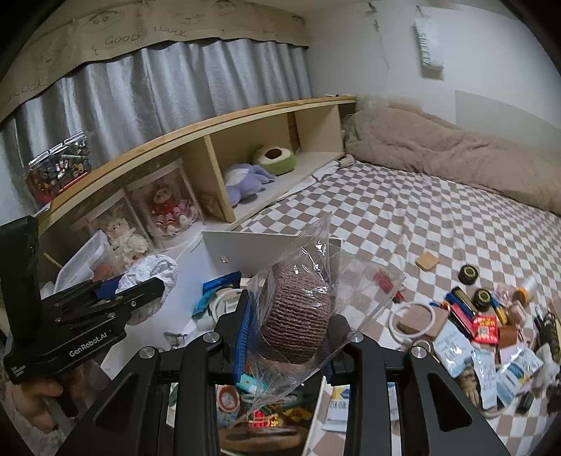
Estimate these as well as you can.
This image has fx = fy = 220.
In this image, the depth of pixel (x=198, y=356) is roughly 0.065m.
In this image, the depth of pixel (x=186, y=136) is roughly 0.405m.
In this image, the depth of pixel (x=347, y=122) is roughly 0.924m.
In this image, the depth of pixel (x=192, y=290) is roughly 0.372m.
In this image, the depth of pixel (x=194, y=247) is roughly 0.376m.
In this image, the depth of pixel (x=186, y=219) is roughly 0.550m.
